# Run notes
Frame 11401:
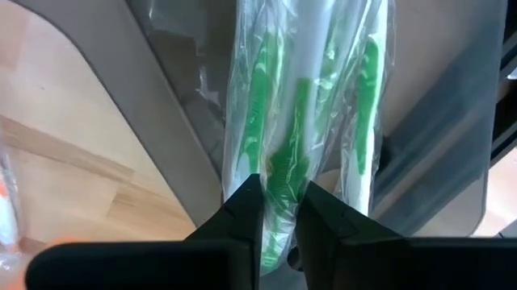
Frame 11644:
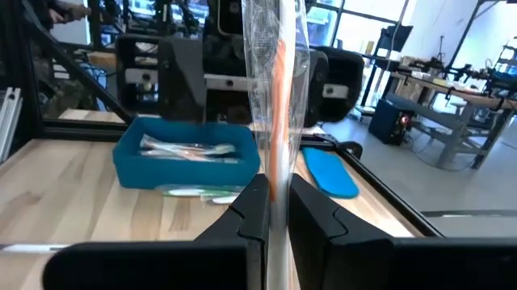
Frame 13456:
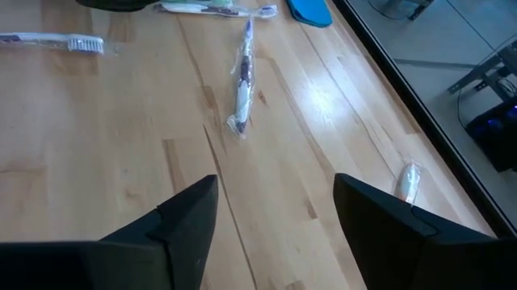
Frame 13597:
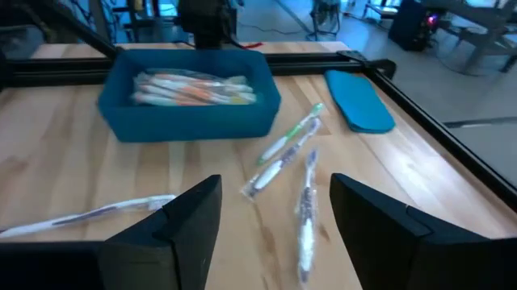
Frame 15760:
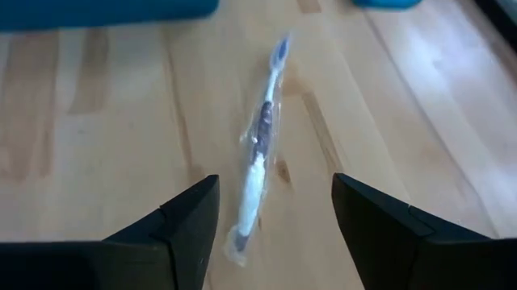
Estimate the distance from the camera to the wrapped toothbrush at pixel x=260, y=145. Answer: Around 20.5 cm
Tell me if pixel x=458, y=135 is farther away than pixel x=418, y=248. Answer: Yep
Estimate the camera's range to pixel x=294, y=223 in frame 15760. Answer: Around 19.1 cm
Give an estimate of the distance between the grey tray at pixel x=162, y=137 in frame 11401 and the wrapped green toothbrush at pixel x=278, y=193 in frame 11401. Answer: Around 10.8 cm
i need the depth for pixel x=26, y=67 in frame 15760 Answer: Around 23.0 cm
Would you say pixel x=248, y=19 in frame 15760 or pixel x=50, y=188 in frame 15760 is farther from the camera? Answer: Pixel x=248, y=19 in frame 15760
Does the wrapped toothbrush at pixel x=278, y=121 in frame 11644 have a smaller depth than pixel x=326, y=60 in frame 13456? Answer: Yep
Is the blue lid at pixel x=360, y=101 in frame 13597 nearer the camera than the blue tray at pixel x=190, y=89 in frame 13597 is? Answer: Nope
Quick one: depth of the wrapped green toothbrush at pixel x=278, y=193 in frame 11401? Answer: Around 9.9 cm
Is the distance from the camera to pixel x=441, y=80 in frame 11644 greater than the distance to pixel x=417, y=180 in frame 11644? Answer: Yep
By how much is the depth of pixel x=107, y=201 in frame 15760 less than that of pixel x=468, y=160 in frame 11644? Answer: 290.0 cm
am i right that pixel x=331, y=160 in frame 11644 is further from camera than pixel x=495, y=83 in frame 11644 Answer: Nope
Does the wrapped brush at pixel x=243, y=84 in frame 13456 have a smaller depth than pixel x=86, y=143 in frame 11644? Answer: Yep
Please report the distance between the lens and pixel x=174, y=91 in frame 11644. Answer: Around 18.2 cm
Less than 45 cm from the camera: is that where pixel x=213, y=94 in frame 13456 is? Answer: Yep
